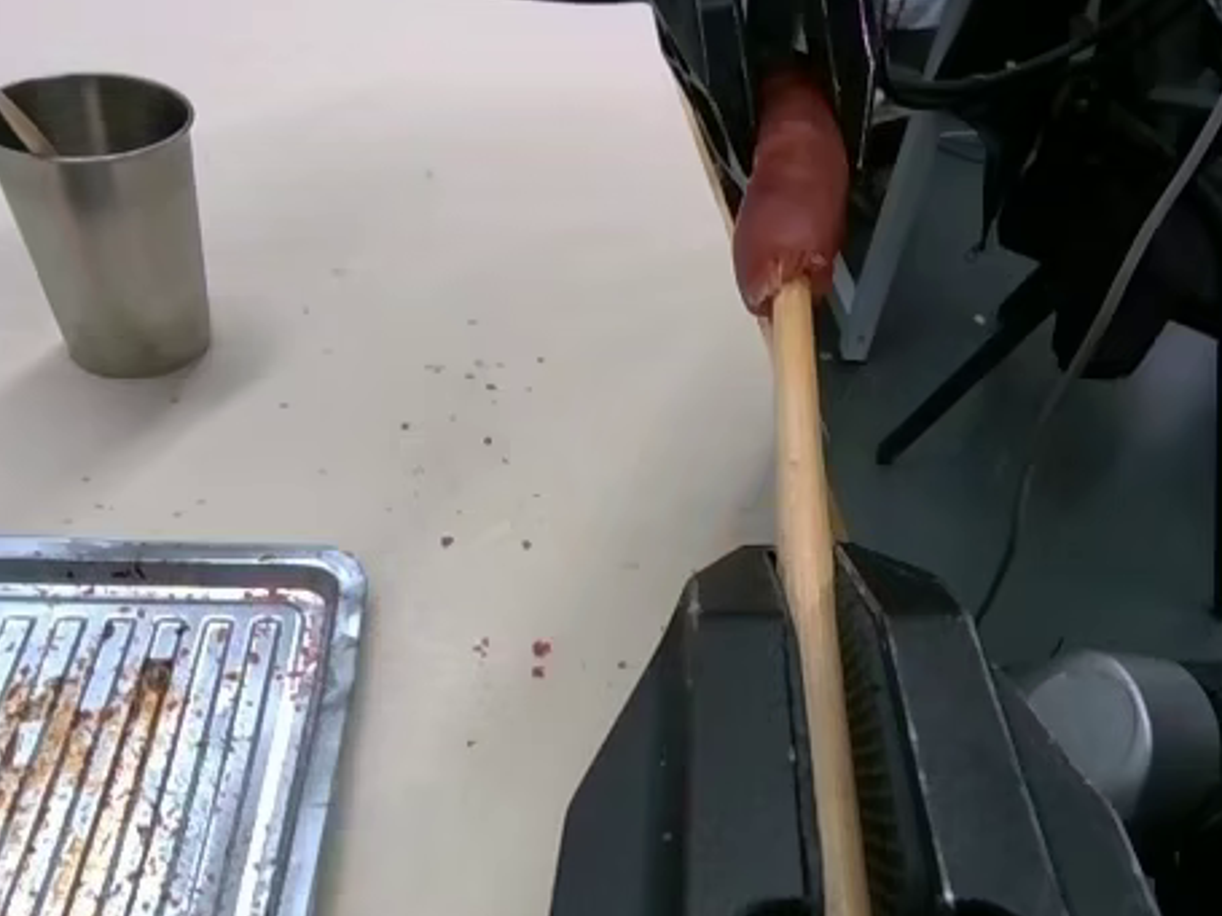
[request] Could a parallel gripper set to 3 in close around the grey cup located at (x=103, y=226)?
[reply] yes
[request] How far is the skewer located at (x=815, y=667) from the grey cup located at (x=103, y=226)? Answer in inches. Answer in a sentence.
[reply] They're about 13.1 in apart.
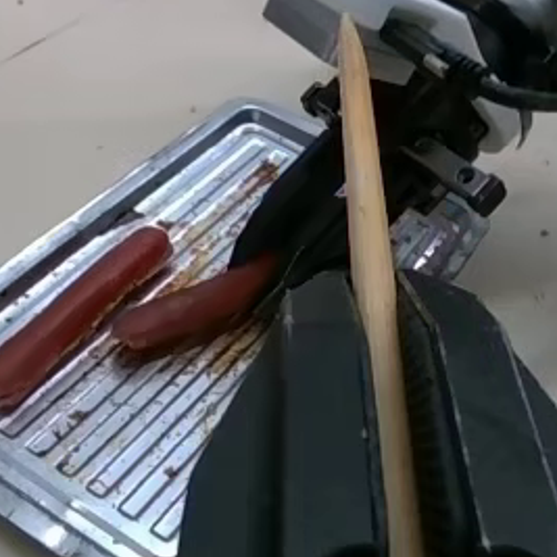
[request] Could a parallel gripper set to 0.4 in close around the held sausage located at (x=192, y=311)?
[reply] no
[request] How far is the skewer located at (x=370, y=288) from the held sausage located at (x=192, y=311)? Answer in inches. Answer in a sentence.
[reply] They're about 8.3 in apart.
